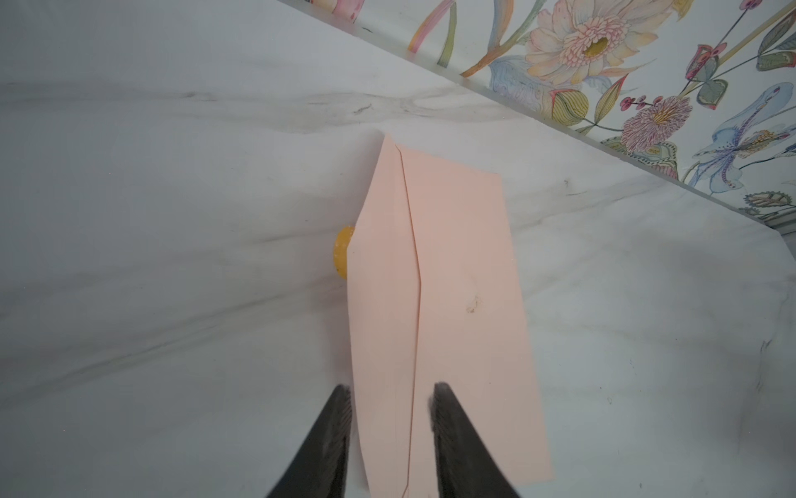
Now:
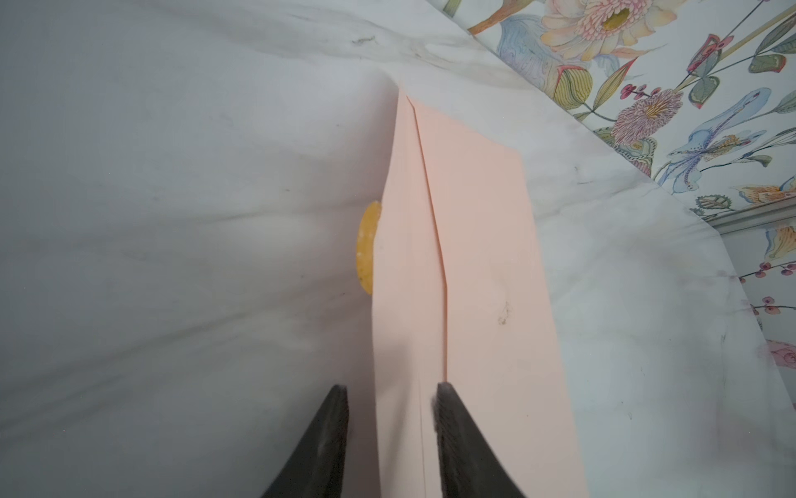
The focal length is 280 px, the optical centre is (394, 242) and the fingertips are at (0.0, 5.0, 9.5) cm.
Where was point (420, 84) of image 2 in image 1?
[410, 133]
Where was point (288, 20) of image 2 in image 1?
[307, 107]
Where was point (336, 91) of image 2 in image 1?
[339, 150]
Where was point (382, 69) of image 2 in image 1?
[376, 127]
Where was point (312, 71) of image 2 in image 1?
[321, 139]
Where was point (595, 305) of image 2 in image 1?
[581, 303]
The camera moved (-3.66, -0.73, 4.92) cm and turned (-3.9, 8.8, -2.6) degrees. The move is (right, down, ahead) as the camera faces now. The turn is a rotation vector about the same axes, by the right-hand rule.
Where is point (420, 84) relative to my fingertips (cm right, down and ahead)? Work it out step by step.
In image 1: (410, 133)
Lens distortion: small
With the camera's turn undone = (410, 133) rotated by (3.9, -8.8, 2.6) degrees = (372, 110)
Parallax in x = 372 - 420 = -48 px
Pixels from centre = 372 - 394 = -22 px
Depth = (focal length · move right - pixels from centre · move ahead) / parallax = (280 · (-3.66) - (-22) · 4.92) / (-48) = (-1024.8 - (-108.24)) / (-48) = -916.56 / (-48) = 19.1 cm
Right of the camera ≈ 1.8 cm
Down from the camera ≈ -10.2 cm
From the fingertips = (right, down, depth) - fingertips = (1.8, -10.2, 19.1) - (0.0, 5.0, 9.5) = (1.8, -15.2, 9.6) cm
Between the fingers? no
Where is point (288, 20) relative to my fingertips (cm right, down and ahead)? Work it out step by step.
In image 1: (307, 107)
Lens distortion: small
With the camera's turn undone = (307, 107) rotated by (3.9, -8.8, 2.6) degrees = (260, 68)
Parallax in y = 68 - 20 = 48 px
Pixels from centre = 68 - 242 = -174 px
Depth = (focal length · move down - pixels from centre · move ahead) / parallax = (280 · (-0.73) - (-174) · 4.92) / 48 = (-204.4 - (-856.08)) / 48 = 651.68 / 48 = 13.6 cm
Right of the camera ≈ -5.2 cm
Down from the camera ≈ -10.1 cm
From the fingertips = (right, down, depth) - fingertips = (-5.2, -10.1, 13.6) - (0.0, 5.0, 9.5) = (-5.2, -15.1, 4.1) cm
Between the fingers? no
